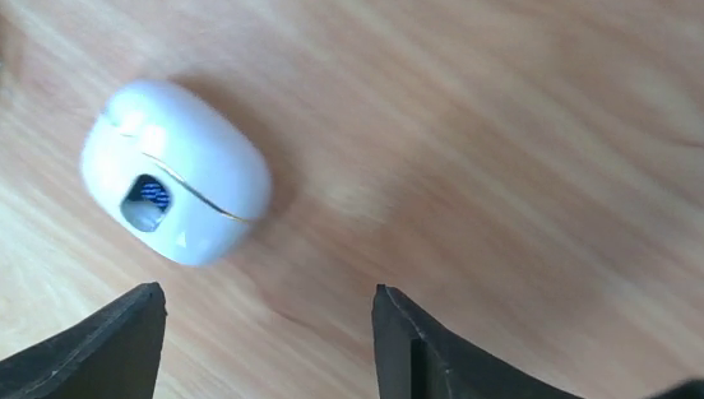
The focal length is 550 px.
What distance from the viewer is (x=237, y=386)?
0.19 meters

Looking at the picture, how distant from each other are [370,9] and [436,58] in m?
0.02

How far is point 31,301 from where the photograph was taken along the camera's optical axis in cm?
19.6

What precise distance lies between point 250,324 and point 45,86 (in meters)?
0.10

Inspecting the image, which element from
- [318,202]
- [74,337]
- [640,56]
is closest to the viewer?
[74,337]

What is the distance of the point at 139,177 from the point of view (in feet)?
0.48

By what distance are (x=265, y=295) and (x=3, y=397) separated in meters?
0.11

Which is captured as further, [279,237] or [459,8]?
[279,237]

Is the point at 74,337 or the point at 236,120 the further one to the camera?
the point at 236,120

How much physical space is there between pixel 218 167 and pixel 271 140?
0.078 ft

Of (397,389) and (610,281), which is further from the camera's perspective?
(610,281)

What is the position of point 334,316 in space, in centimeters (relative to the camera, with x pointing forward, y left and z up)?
(17.6, 0.6, -3.8)

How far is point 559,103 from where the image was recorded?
0.488 ft

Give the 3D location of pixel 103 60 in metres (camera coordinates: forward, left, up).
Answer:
(0.164, 0.077, 0.043)

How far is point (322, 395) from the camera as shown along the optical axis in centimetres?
18.5

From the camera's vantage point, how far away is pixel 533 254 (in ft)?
0.53

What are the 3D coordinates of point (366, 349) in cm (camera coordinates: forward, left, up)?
(17.8, -0.4, -4.9)

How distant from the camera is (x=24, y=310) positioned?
19.7 centimetres

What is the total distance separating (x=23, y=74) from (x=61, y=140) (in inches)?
0.95

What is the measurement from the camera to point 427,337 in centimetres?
10.3

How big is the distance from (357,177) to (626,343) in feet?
0.29

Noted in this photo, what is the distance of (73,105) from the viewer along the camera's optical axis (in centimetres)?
17.0

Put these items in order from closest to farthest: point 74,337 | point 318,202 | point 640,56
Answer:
1. point 74,337
2. point 640,56
3. point 318,202
